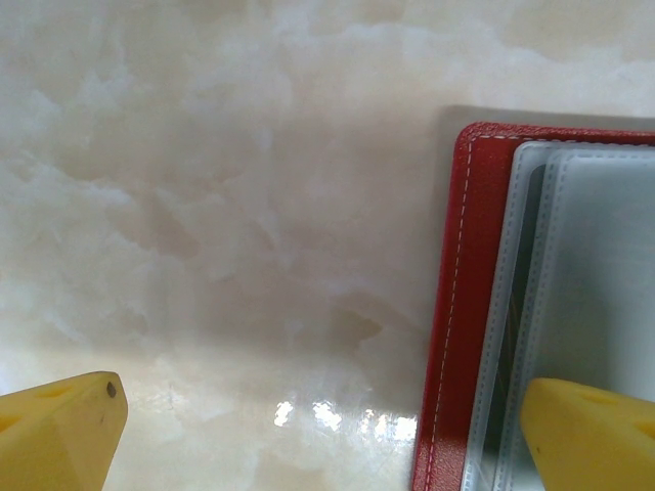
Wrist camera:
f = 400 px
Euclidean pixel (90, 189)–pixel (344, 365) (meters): 0.09
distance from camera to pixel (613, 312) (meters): 0.09
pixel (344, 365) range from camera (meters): 0.11
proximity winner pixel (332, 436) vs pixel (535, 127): pixel (535, 127)
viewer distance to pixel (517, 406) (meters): 0.10
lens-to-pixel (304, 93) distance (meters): 0.10
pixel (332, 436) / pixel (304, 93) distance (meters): 0.09
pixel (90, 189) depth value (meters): 0.12
